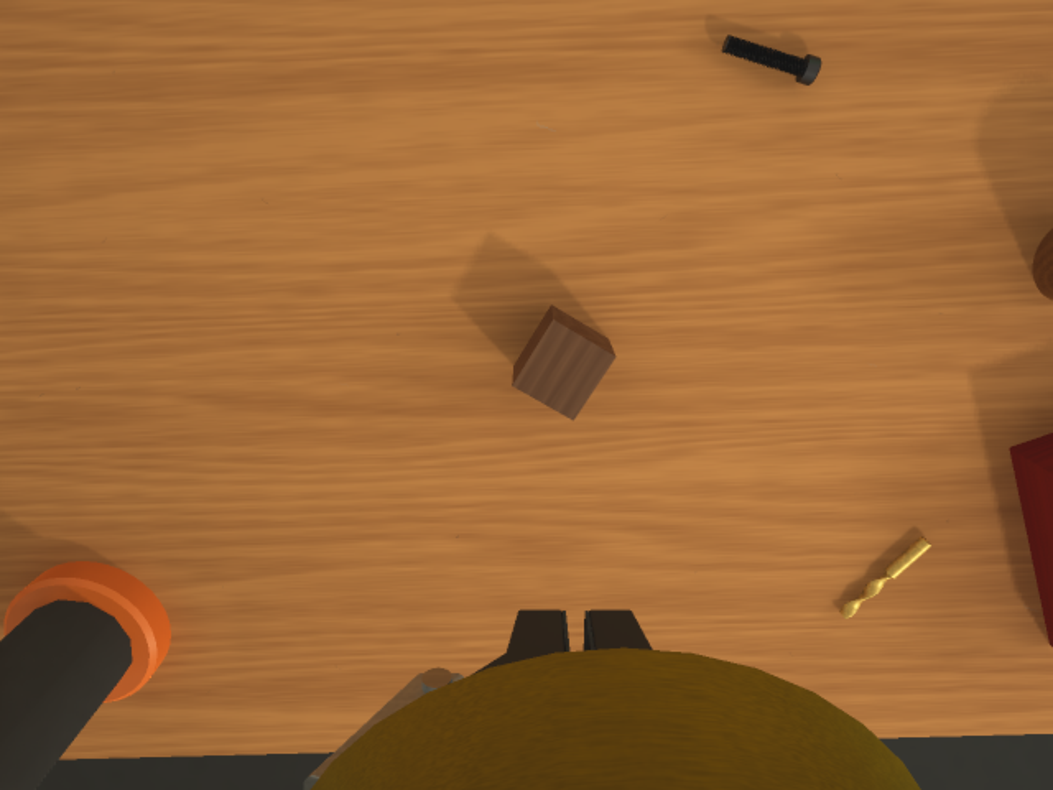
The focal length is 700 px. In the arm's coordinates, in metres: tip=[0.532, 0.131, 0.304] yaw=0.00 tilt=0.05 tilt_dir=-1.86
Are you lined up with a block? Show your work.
Block: pixel (563, 362)
Spot straight below the gripper: (548, 342)
Error right in the image: about 0.007 m
Error up in the image: about -0.010 m
Image right, in the arm's axes = (cos(yaw), sin(yaw)) = (cos(0.00), sin(0.00)) = (1.000, 0.000)
Image up, in the arm's axes = (-sin(yaw), cos(yaw)) = (0.000, 1.000)
Move = error right * image right + error up * image up = 0.007 * (1.000, 0.000) + (-0.010) * (0.000, 1.000) = (0.007, -0.010) m
Goal = tip + move = (0.532, 0.131) + (0.007, -0.010) = (0.539, 0.121) m
Distance to move = sqrt(0.007^2 + (-0.010)^2) = 0.012 m
Lined up (within 0.02 m)? 0.012 < 0.02, so yes
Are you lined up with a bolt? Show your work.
Bolt: pixel (774, 58)
Spot straight below the gripper: (548, 342)
Error right in the image: about 0.101 m
Error up in the image: about 0.128 m
Image right, in the arm's axes = (cos(yaw), sin(yaw)) = (cos(0.00), sin(0.00)) = (1.000, 0.000)
Image up, in the arm's axes = (-sin(yaw), cos(yaw)) = (0.000, 1.000)
Move = error right * image right + error up * image up = 0.101 * (1.000, 0.000) + 0.128 * (0.000, 1.000) = (0.101, 0.128) m
Goal = tip + move = (0.532, 0.131) + (0.101, 0.128) = (0.633, 0.259) m
Distance to move = sqrt(0.101^2 + 0.128^2) = 0.163 m
Lined up (within 0.02 m)? 0.163 >= 0.02, so no
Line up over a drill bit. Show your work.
Drill bit: pixel (889, 573)
Spot straight below the gripper: (548, 342)
Error right in the image: about 0.202 m
Error up in the image: about -0.145 m
Image right, in the arm's axes = (cos(yaw), sin(yaw)) = (cos(0.00), sin(0.00)) = (1.000, 0.000)
Image up, in the arm's axes = (-sin(yaw), cos(yaw)) = (0.000, 1.000)
Move = error right * image right + error up * image up = 0.202 * (1.000, 0.000) + (-0.145) * (0.000, 1.000) = (0.202, -0.145) m
Goal = tip + move = (0.532, 0.131) + (0.202, -0.145) = (0.734, -0.014) m
Distance to move = sqrt(0.202^2 + (-0.145)^2) = 0.249 m
Lined up to begin with (within 0.02 m)? 0.249 >= 0.02, so no
